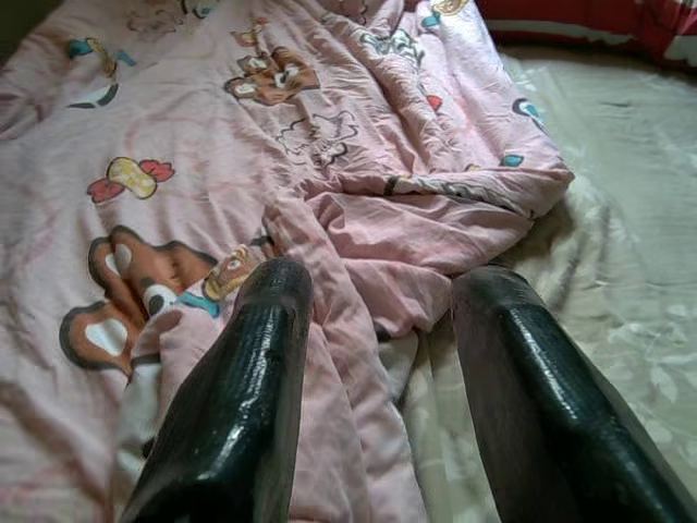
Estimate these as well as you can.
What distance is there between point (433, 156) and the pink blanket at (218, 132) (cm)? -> 31.5
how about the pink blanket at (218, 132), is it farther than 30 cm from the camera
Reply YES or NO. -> YES
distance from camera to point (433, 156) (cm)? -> 59.5
